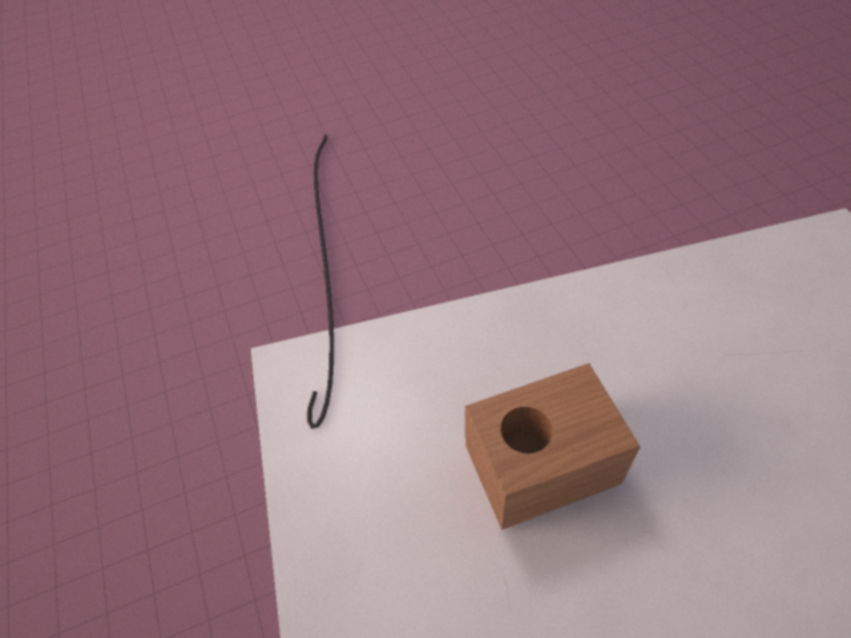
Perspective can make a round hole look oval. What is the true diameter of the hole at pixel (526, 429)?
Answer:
2.3 cm
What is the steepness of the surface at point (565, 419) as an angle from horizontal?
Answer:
0°
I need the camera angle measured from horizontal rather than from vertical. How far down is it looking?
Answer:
54°
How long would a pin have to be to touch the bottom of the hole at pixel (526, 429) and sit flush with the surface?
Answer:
2.7 cm
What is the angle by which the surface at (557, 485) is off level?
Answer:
90°
